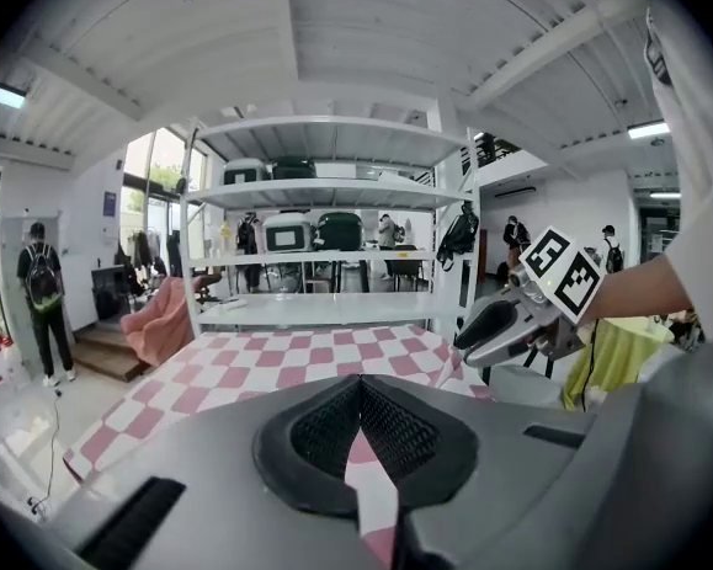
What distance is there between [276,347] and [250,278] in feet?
10.479

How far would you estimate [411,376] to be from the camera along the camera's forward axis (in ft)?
1.305

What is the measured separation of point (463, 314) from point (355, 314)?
814mm

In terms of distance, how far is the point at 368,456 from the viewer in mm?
215

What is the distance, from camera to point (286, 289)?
3.540 m

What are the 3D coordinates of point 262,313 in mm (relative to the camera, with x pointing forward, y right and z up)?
(1175, -632, -193)

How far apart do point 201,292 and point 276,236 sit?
7.243ft

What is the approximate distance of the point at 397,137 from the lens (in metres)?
1.088

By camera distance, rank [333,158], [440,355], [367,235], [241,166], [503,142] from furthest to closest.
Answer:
[367,235], [503,142], [333,158], [241,166], [440,355]

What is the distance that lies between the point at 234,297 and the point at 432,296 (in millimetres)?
1822

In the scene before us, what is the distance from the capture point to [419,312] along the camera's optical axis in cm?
125.6

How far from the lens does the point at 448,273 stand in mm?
1676

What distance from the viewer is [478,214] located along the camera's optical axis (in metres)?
1.135

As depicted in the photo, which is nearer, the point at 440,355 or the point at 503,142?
the point at 440,355

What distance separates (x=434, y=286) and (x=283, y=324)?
1472 mm

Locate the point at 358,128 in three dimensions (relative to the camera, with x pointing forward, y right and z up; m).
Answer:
(1.001, 0.014, 1.024)

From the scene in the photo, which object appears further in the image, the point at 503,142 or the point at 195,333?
the point at 503,142

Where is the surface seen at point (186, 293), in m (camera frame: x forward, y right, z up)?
(0.959, -1.099, -0.058)

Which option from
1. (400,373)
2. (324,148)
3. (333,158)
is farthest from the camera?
(333,158)

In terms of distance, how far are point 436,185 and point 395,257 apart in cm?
110.7

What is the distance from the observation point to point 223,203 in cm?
118.6

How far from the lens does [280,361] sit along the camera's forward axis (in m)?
0.459

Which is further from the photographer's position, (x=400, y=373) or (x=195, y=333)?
(x=195, y=333)
